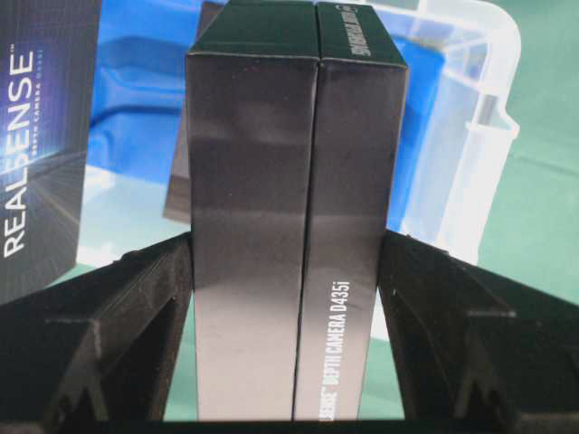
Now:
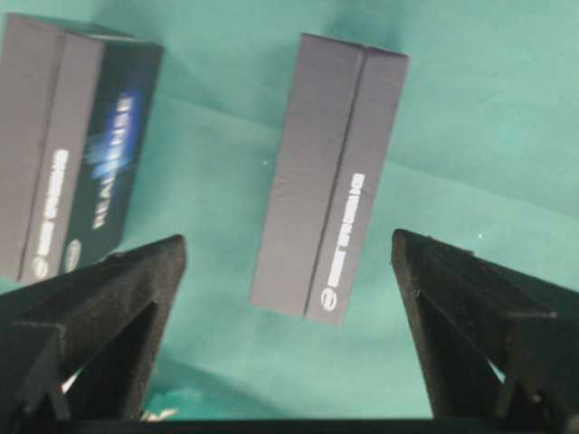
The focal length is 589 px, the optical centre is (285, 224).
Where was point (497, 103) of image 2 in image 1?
hidden
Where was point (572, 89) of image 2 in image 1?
hidden
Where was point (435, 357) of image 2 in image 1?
on the gripper
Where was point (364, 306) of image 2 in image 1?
out of view
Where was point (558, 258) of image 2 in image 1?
out of view
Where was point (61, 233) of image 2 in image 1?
out of view
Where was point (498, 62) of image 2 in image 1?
hidden
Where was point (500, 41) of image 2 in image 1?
hidden
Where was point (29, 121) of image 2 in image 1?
hidden
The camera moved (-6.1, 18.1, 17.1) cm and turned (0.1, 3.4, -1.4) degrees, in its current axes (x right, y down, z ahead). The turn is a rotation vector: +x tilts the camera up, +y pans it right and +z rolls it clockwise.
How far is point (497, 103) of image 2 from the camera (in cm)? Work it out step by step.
Match in image 1: hidden, so can't triangulate
Estimated depth ~ 35.6 cm
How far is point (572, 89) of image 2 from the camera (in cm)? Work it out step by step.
Match in image 1: hidden, so can't triangulate
Estimated depth ~ 34.7 cm
